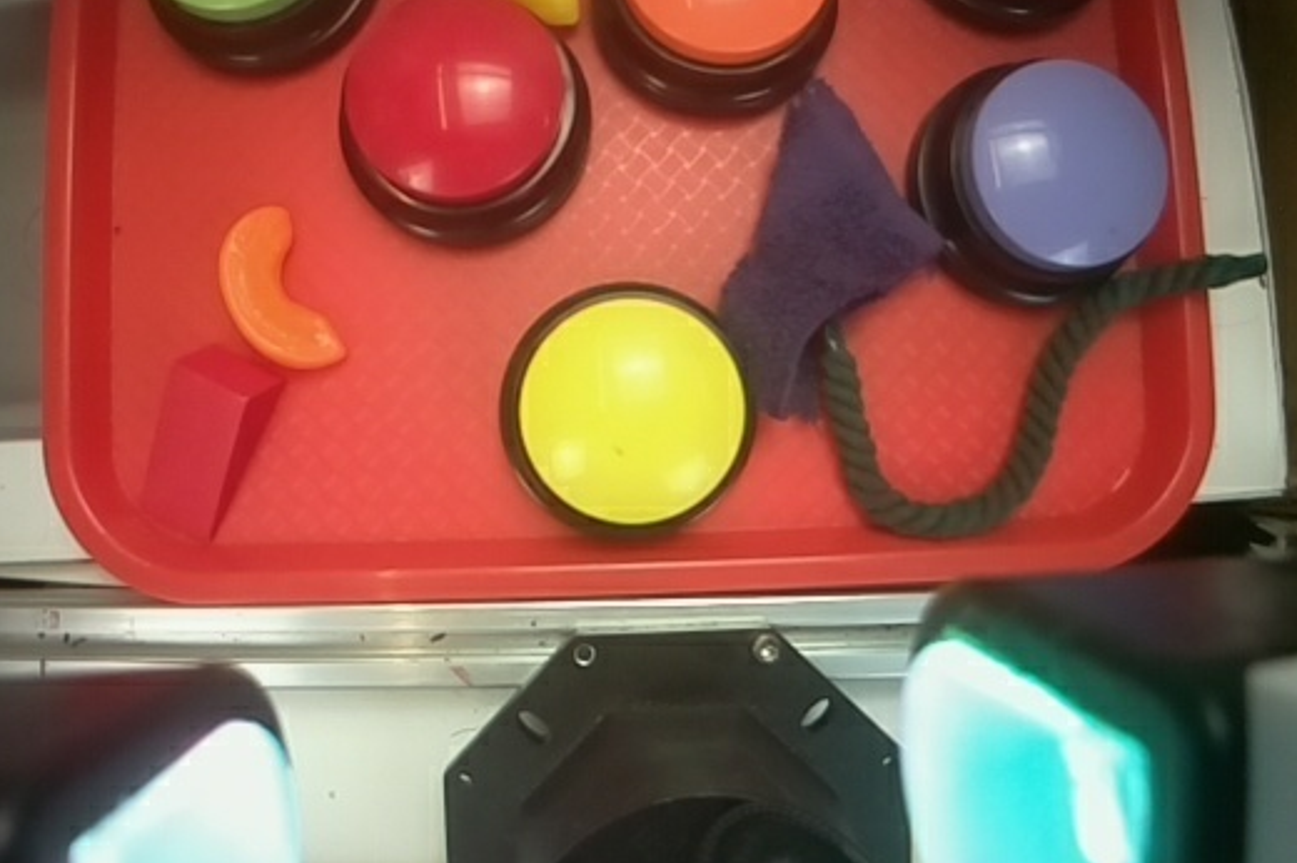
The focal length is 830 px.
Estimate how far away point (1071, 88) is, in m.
0.259
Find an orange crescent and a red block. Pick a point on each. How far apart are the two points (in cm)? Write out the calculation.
Orange crescent: at (280, 290), depth ≈ 28.1 cm
Red block: at (210, 437), depth ≈ 27.2 cm
Difference across the image ≈ 5.4 cm
Depth difference = 28.1 - 27.2 = 0.9 cm
Total distance = sqrt(difference across the image^2 + depth difference^2) = sqrt(5.4^2 + 0.9^2) = 5.5 cm
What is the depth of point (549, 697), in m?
0.267
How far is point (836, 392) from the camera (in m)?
0.281
